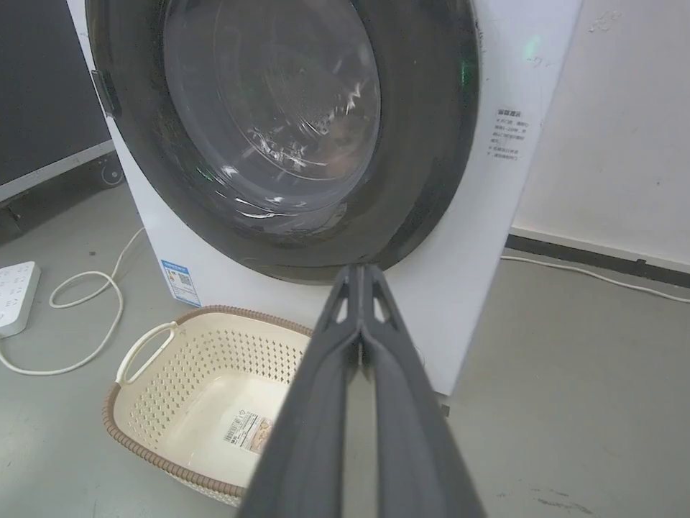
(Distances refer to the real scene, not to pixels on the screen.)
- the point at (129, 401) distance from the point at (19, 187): 885mm
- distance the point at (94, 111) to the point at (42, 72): 178mm
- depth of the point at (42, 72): 953mm
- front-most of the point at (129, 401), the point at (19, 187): the point at (129, 401)
